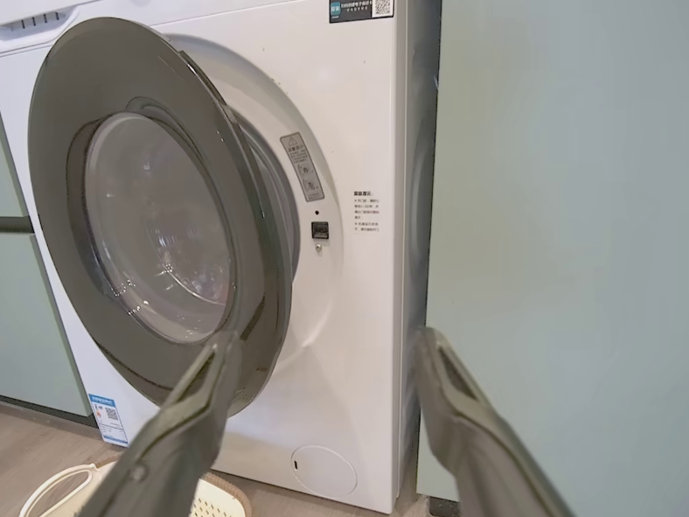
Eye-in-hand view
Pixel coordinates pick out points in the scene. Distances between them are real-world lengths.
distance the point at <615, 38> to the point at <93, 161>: 626 millimetres
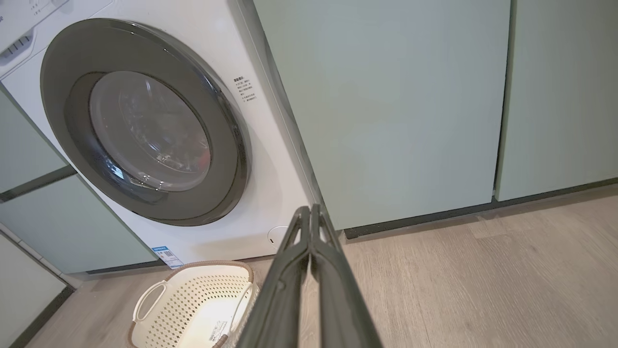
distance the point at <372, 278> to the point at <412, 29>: 561 millimetres
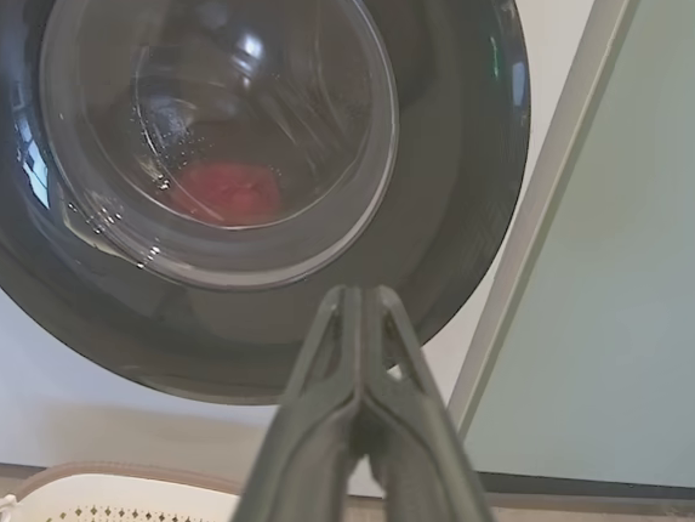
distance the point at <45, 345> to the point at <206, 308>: 185 millimetres
